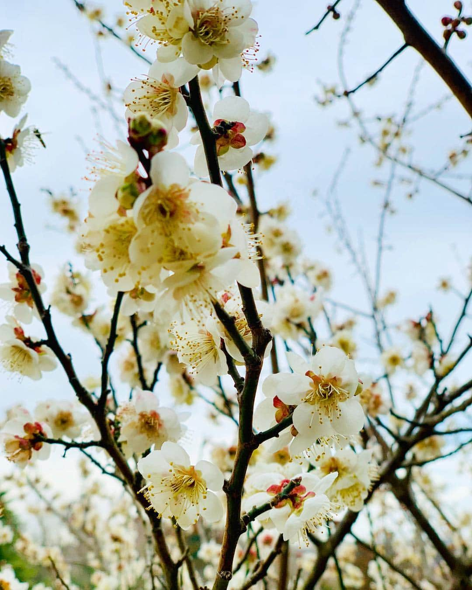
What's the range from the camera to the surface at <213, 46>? around 15.8 cm
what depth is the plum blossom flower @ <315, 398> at around 16.9 cm
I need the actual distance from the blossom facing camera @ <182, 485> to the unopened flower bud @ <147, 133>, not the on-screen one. around 10.2 cm
